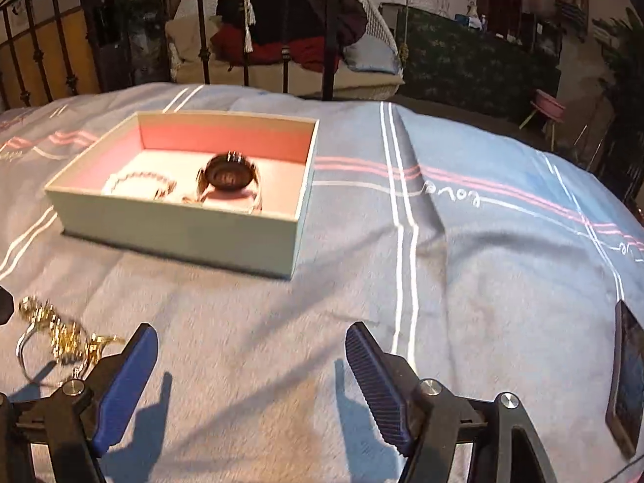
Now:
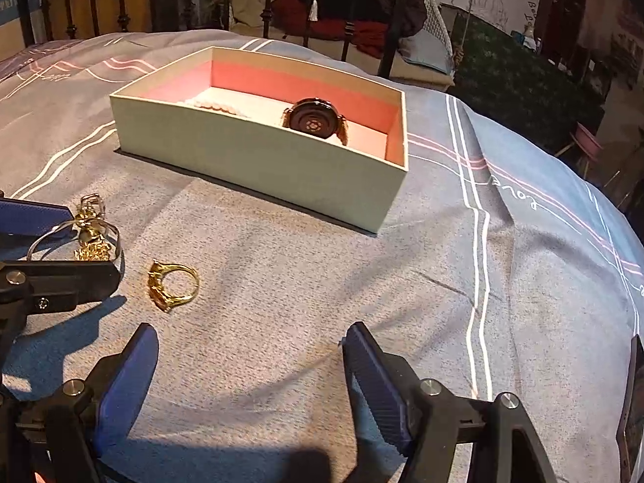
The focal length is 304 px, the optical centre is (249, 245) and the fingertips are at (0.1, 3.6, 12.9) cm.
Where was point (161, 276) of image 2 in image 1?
[100, 349]
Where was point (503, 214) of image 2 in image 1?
[435, 224]
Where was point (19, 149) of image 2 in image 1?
out of view
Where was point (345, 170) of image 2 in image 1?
[247, 230]
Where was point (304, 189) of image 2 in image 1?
[215, 251]
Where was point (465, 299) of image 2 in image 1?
[382, 328]
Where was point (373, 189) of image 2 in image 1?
[275, 241]
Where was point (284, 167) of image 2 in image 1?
[191, 238]
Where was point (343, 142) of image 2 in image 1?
[256, 191]
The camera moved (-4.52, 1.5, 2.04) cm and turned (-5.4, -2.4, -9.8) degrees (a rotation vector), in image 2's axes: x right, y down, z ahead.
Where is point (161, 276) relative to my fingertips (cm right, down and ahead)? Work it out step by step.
Same point in image 1: (100, 349)
Lens distortion: too large to triangulate
Depth ~ 14.0 cm
Right of the camera ~ -4.2 cm
Down from the camera ~ 1.5 cm
Offset = (right, down, depth) - fingertips = (-4.2, 1.5, 14.0) - (0.1, 3.6, 12.9) = (-4.3, -2.1, 1.1) cm
Between the fingers? no
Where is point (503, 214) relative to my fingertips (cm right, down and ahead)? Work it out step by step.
Same point in image 1: (435, 224)
Lens distortion: too large to triangulate
Depth ~ 17.6 cm
Right of the camera ~ 20.0 cm
Down from the camera ~ -2.4 cm
Offset = (right, down, depth) - fingertips = (20.0, -2.4, 17.6) - (0.1, 3.6, 12.9) = (19.9, -6.0, 4.7) cm
Between the fingers? no
